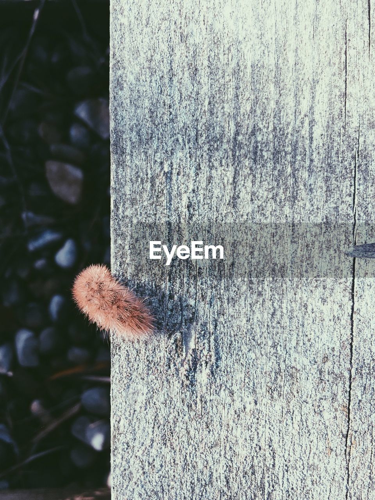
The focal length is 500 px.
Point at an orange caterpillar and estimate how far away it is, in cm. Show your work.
Location: (111, 304)
Edge pixels: (77, 276), (149, 335)
Size in the image = √((149 − 77)² + (335 − 276)²) = 93 px
Actual size ≈ 3.5 cm
Distance = focal length × actual size ÷ size in the image = 500 × 3.5 ÷ 93 = 18.8 cm
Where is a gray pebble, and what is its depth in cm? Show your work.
Location: (65, 181)
Edge pixels: (50, 160), (79, 201)
Size in the image = √((79 − 50)² + (201 − 160)²) = 50 px
Actual size ≈ 2.5 cm
Distance = focal length × actual size ÷ size in the image = 500 × 2.5 ÷ 50 = 25.0 cm
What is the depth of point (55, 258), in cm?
25.0
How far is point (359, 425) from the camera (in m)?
0.187
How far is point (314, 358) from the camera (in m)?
0.189
